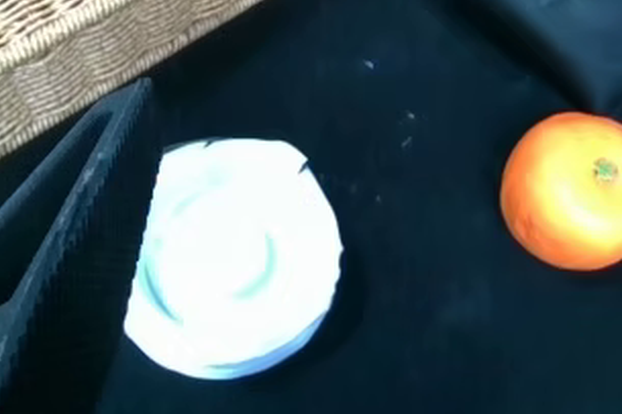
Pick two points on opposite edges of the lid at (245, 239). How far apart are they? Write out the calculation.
Physical size ≈ 10.2 cm
Edge pixels: (213, 378), (268, 142)
Size in the image = √((268 − 213)² + (378 − 142)²) = 242 px
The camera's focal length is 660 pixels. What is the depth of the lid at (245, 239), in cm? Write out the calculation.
Depth = focal length × physical size ÷ size in the image = 660 × 10.2 ÷ 242 = 27.8 cm
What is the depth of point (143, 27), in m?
0.322
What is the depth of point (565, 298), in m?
0.320
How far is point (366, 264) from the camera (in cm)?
31.6
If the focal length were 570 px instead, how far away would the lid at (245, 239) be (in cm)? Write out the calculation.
Depth = focal length × physical size ÷ size in the image = 570 × 10.2 ÷ 242 = 24.0 cm
